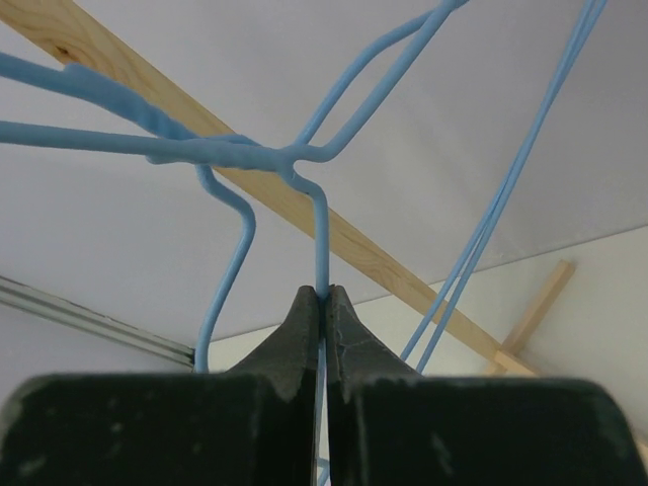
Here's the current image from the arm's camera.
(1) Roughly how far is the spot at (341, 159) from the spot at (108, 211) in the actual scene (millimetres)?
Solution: 302 mm
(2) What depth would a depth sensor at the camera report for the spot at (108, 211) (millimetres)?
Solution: 537 mm
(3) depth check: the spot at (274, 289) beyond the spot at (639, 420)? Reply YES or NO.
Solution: YES
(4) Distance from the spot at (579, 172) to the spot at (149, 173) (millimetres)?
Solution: 442 mm
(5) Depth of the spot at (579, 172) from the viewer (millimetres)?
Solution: 424 mm
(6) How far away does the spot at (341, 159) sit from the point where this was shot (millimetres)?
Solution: 435 mm
